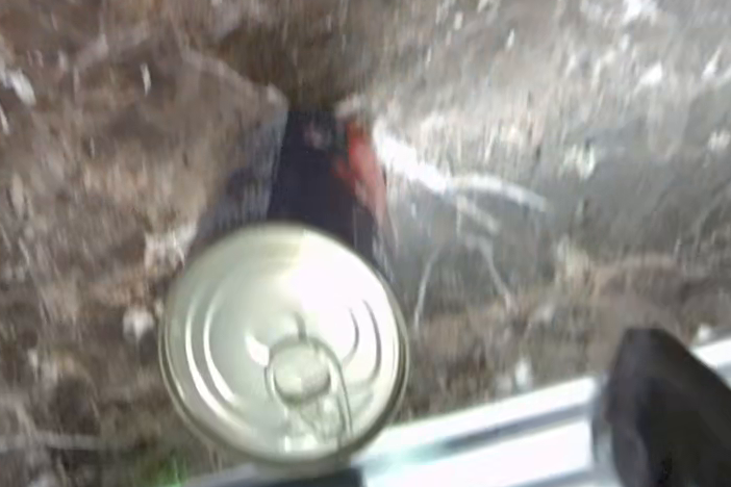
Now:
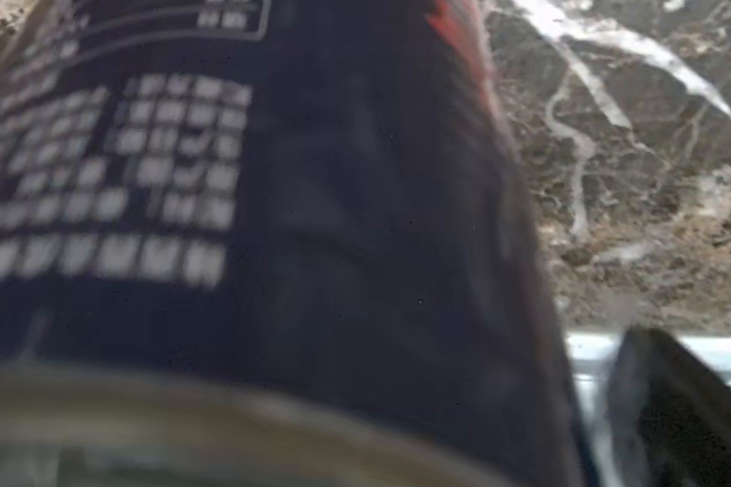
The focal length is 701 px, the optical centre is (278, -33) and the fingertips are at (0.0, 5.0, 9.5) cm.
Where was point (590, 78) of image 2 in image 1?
[470, 207]
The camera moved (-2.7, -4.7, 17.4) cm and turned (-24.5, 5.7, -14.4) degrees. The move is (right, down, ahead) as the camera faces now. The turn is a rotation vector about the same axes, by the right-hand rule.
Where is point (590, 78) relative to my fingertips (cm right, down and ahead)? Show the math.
Same point in image 1: (470, 207)
Lens distortion: small
With the camera's turn undone = (470, 207) rotated by (24.5, -5.7, 14.4) degrees = (363, -72)
Disparity in x = 363 − 590 = -227 px
Pixels from centre = 363 − 278 = 85 px
Depth = (focal length × move right − pixels from centre × move ahead) / disparity = (701 × (-2.7) − 85 × 17.4) / (-227) = (-1892.7 − 1479) / (-227) = -3371.7 / (-227) = 14.9 cm
Right of the camera = (x − centre x) × depth / focal length = (590 − 278) × 14.9 / 701 = 6.6 cm
Down from the camera = (y − centre y) × depth / focal length = (78 − (-33)) × 14.9 / 701 = 2.4 cm
Offset = (right, down, depth) − fingertips = (6.6, 2.4, 14.9) − (0.0, 5.0, 9.5) = (6.6, -2.6, 5.4) cm
Would the fingertips close on that exact spot? no
